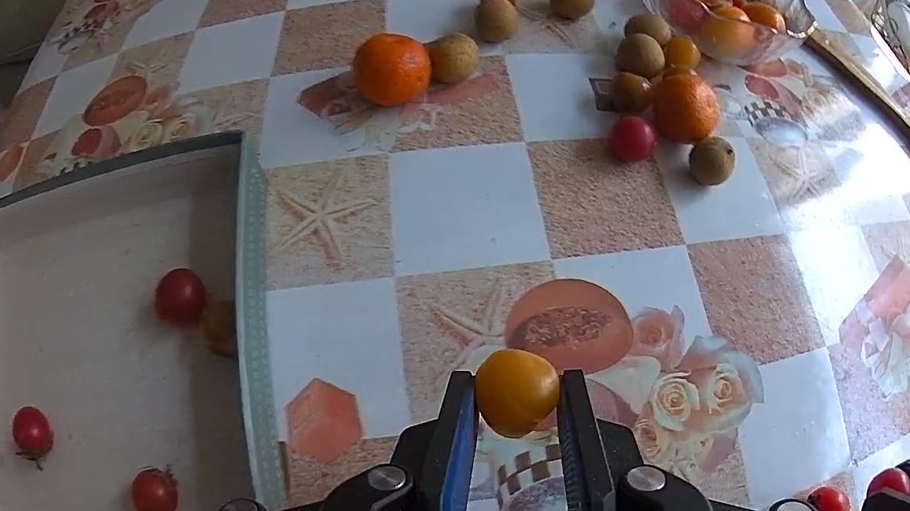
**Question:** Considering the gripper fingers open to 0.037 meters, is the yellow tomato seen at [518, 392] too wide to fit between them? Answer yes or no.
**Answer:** No.

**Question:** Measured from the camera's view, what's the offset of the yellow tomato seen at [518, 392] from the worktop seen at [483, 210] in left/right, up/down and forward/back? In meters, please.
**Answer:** 0.016 meters right; 0.053 meters down; 0.103 meters back.

